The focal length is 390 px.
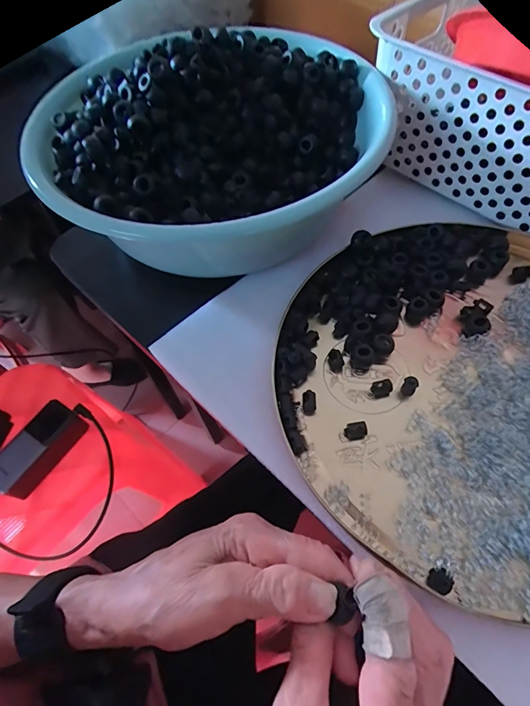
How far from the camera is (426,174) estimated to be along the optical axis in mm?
384

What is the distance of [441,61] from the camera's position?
0.307 m

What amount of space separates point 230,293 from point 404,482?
8.06 inches

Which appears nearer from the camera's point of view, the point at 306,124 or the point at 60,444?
the point at 306,124

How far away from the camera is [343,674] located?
0.189 meters

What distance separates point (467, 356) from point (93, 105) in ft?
1.192

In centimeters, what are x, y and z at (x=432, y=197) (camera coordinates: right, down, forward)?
(18.2, -16.9, 42.3)

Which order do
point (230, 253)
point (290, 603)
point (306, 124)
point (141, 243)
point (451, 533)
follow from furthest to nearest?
point (306, 124), point (230, 253), point (141, 243), point (451, 533), point (290, 603)

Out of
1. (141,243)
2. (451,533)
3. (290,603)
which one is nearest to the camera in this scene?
(290,603)

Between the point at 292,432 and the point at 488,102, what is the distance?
29.4cm

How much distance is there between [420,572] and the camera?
0.225 meters

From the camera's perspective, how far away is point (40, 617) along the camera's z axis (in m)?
0.220

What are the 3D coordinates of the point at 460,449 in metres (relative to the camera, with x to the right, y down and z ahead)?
(0.128, 0.063, 0.256)

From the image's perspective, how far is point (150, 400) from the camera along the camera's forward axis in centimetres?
107.7

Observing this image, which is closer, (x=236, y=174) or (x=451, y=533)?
(x=451, y=533)

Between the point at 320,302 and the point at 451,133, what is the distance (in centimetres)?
18.9

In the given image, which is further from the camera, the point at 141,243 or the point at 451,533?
the point at 141,243

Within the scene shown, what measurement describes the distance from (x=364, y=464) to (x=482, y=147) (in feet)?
0.921

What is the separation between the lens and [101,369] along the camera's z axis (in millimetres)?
1025

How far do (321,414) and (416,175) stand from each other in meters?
0.273

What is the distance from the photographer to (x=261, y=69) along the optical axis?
13.56 inches

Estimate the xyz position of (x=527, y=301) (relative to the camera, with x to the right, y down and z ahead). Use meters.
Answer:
(0.209, -0.041, 0.311)

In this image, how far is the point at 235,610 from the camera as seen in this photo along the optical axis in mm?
185
